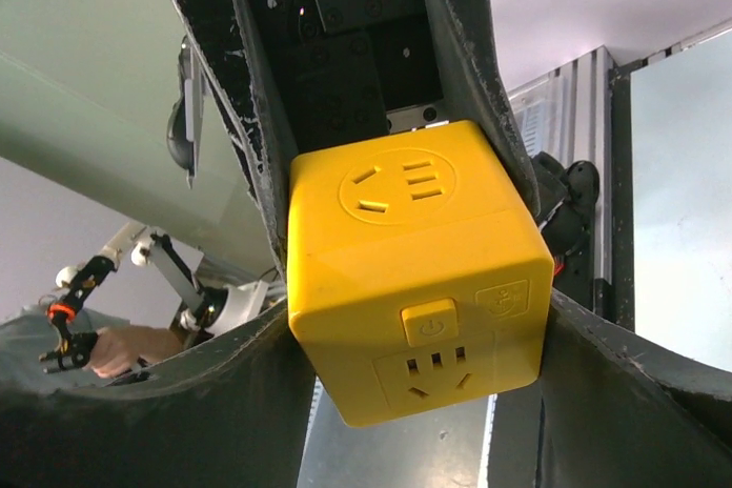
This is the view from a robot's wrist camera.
Input: How wide is the yellow cube adapter from the gripper's point of view?
[A] 58 mm [B] 103 mm
Output: [A] 58 mm
